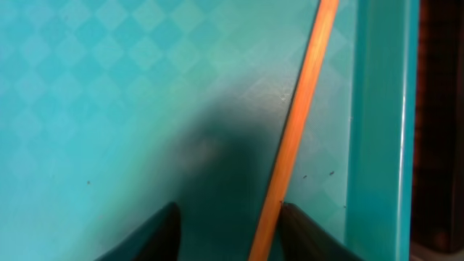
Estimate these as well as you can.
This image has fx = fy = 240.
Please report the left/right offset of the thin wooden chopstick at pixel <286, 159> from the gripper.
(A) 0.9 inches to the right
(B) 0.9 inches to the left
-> (A)
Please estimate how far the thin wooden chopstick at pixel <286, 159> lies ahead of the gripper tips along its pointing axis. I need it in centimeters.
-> 1.1 centimeters
